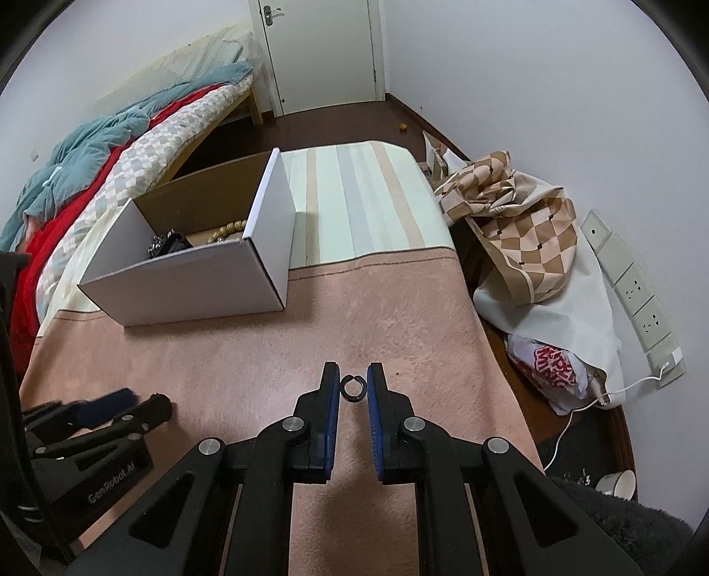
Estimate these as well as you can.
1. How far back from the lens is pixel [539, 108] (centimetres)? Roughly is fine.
The depth is 49 cm.
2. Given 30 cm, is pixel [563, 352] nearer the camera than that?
No.
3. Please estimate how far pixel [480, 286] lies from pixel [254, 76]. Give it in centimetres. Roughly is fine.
roughly 199 cm
